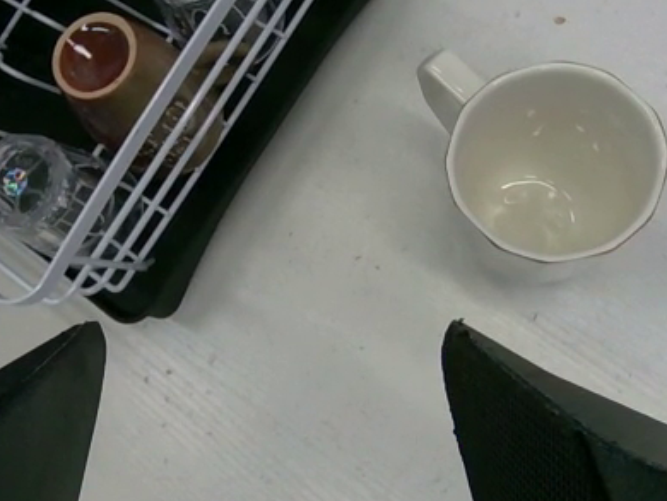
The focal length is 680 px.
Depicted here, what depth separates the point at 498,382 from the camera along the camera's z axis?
0.112 m

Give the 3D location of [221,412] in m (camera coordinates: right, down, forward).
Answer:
(-0.066, 0.095, 0.389)

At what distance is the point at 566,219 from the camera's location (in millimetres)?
361

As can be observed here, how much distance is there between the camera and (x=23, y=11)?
1.327 ft

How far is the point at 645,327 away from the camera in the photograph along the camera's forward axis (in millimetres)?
358

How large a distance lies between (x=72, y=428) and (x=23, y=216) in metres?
0.204

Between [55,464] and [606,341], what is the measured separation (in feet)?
1.019

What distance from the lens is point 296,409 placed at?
38.2 cm

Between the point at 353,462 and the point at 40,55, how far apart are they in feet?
1.018

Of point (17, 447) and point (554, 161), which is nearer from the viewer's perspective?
point (17, 447)

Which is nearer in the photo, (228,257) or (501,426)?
(501,426)

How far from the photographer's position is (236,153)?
0.367m

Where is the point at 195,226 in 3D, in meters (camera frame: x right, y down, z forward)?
(-0.076, -0.013, 0.365)

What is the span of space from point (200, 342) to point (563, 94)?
0.786ft

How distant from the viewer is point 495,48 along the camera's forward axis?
15.73 inches

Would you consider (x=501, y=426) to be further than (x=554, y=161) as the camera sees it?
No

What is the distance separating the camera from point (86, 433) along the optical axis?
13.0 cm
